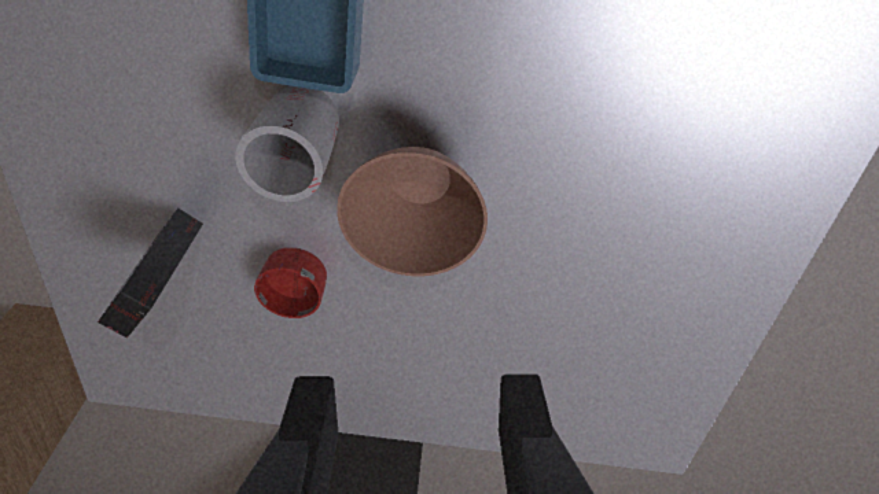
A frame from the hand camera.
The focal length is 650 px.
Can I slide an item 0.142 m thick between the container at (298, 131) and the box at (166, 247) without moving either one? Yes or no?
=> no
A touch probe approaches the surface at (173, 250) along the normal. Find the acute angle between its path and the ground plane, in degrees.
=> 0
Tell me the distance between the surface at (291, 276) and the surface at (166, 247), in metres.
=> 0.083
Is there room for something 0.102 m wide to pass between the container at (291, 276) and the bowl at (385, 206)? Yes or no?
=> no
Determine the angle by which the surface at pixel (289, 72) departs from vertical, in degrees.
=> 1
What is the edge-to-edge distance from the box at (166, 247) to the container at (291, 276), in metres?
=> 0.046
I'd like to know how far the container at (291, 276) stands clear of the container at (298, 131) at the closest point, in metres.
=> 0.076
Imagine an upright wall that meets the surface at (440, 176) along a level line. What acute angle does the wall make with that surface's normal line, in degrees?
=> 1
